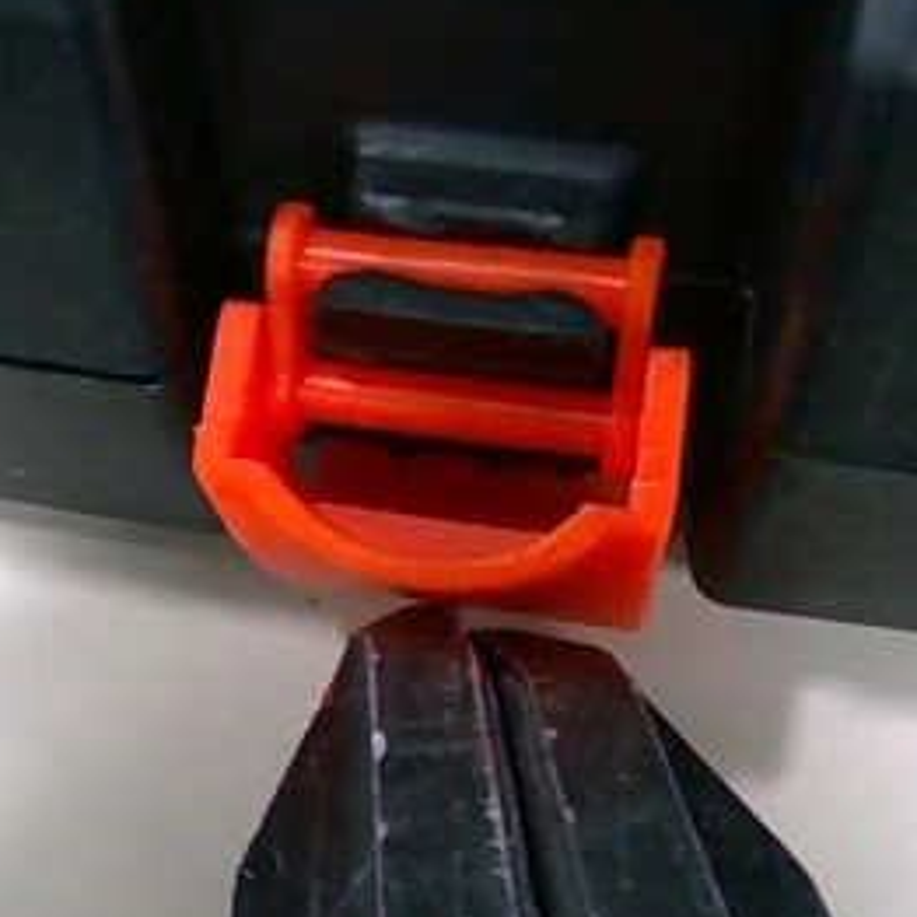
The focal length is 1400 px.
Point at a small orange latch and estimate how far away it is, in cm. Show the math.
Position in the image: (446, 488)
Opposite edges: (213, 375), (684, 439)
Size in the image = √((684 − 213)² + (439 − 375)²) = 475 px
True size ≈ 2.7 cm
Distance = focal length × true size / size in the image = 1400 × 2.7 / 475 = 8.0 cm
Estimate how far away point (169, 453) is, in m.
0.09
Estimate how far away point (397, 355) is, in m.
0.08
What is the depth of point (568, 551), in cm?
7.9
